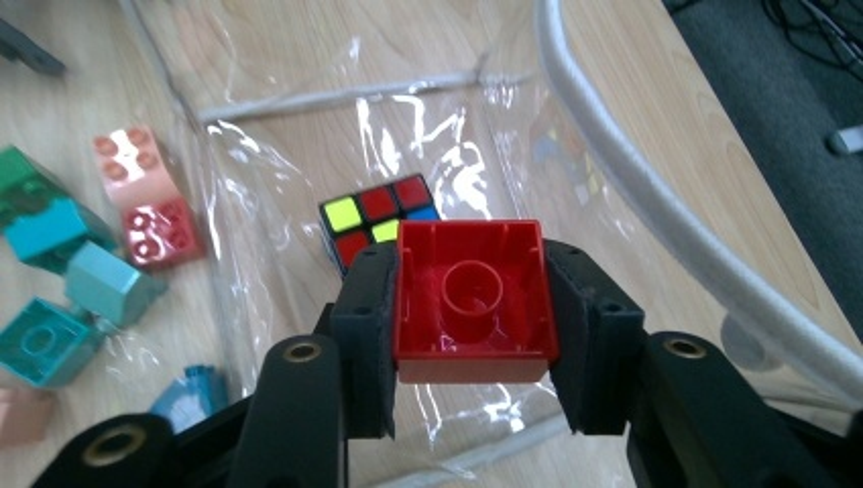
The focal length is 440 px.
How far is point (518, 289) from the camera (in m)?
0.10
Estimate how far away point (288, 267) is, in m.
0.26
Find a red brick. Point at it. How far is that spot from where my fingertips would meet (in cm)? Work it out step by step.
Where the fingertips would meet: at (466, 270), depth ≈ 11.2 cm
Red brick: at (473, 295), depth ≈ 10.2 cm
Forward = object depth − fingertip depth = 10.2 − 11.2 = -1.0 cm
Right of the fingertips ≈ 0.1 cm
Down from the fingertips ≈ 0.5 cm
Straight-line distance = √(forward² + right² + down²) = √((-1.0)² + 0.1² + 0.5²) = 1.1 cm
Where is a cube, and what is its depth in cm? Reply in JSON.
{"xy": [381, 214], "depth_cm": 22.0}
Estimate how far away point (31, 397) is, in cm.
20.7
